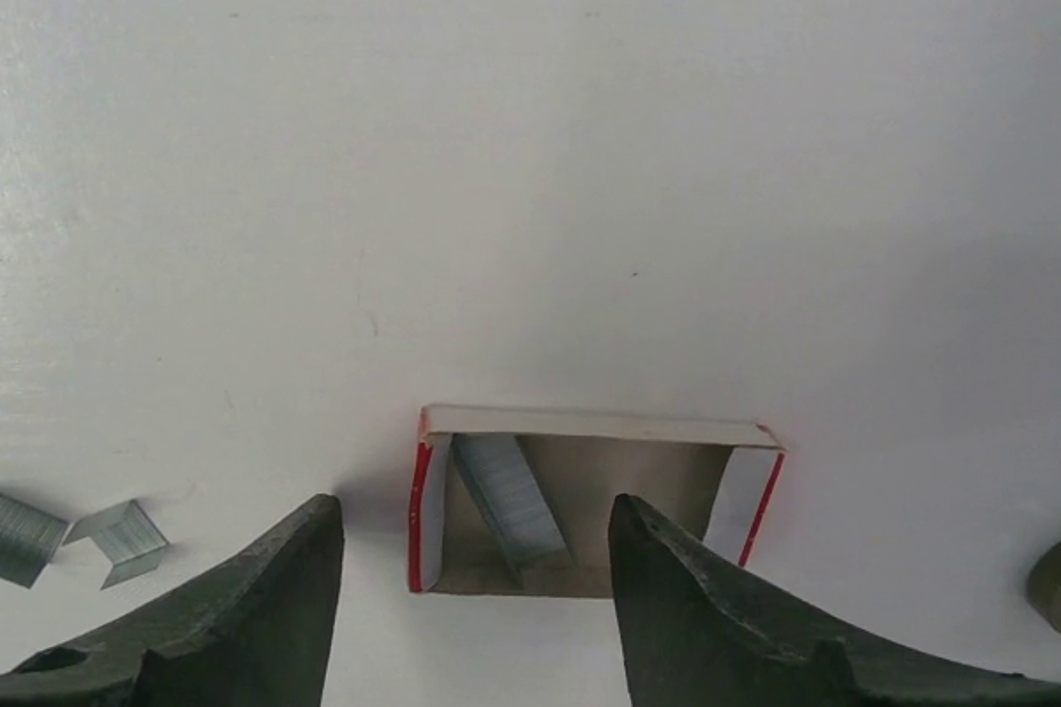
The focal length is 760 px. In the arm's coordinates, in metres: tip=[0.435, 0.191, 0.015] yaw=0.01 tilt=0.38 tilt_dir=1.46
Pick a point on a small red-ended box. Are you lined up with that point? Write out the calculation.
Small red-ended box: at (698, 466)
Where the gripper would land: (474, 502)
Offset right in the picture ~ 0.045 m
Offset up in the picture ~ 0.007 m
Picture right, in the arm's axes = (cos(yaw), sin(yaw)) = (cos(0.01), sin(0.01)) = (1.000, 0.010)
Picture up, in the arm's axes = (-sin(yaw), cos(yaw)) = (-0.010, 1.000)
Move = offset right * picture right + offset up * picture up = 0.045 * (1.000, 0.010) + 0.007 * (-0.010, 1.000) = (0.045, 0.007) m
New position = tip + move = (0.435, 0.191) + (0.045, 0.007) = (0.480, 0.198) m
Distance to move = sqrt(0.045**2 + 0.007**2) = 0.046 m
Lined up (within 0.02 m)? 0.046 >= 0.02, so no
